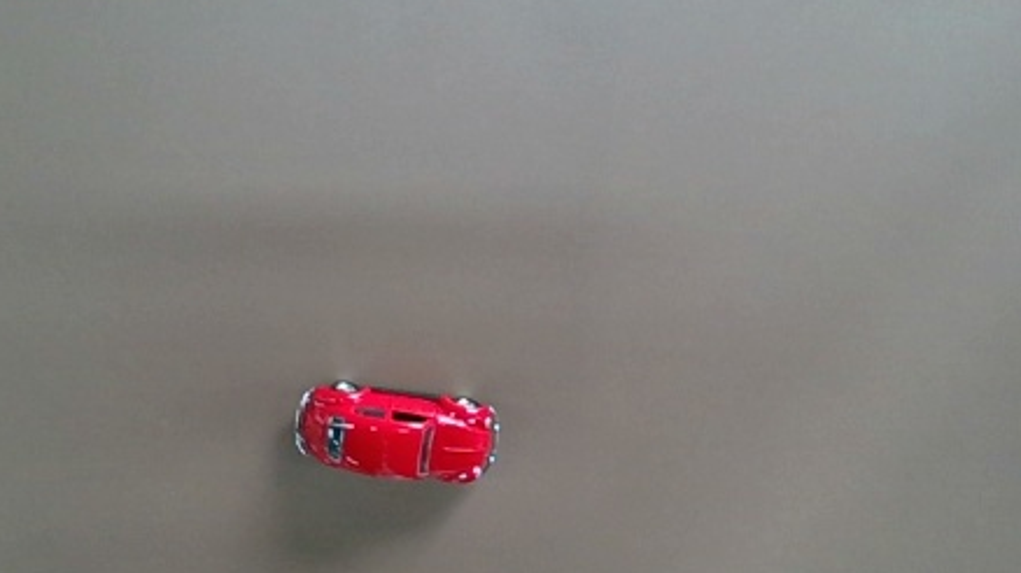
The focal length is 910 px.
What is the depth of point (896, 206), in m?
0.48
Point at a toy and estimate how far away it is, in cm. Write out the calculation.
Position in the image: (397, 432)
Edge pixels: (296, 422), (495, 446)
Size in the image = √((495 − 296)² + (446 − 422)²) = 200 px
Real size ≈ 10.7 cm
Depth = focal length × real size ÷ size in the image = 910 × 10.7 ÷ 200 = 48.7 cm
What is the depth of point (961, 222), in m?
0.48
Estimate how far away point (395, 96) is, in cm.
46.7
